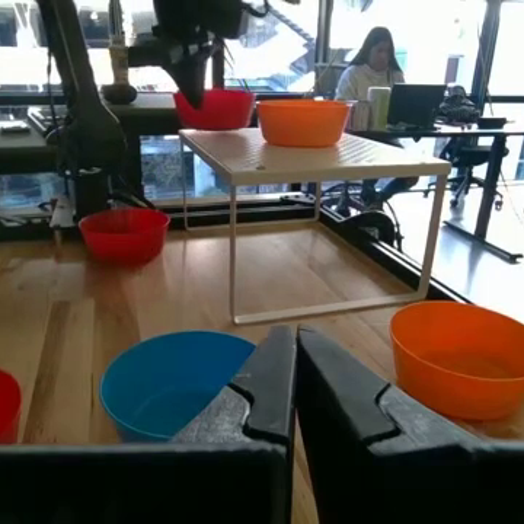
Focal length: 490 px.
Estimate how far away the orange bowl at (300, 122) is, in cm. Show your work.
True size ≈ 9.6 cm
Edges: (260, 121), (344, 125)
Size in the image = √((344 - 260)² + (125 - 121)²) = 84 px
Depth = focal length × true size / size in the image = 490 × 9.6 / 84 = 56.0 cm
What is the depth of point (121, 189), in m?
0.757
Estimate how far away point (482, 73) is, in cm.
365.1
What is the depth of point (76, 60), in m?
0.639
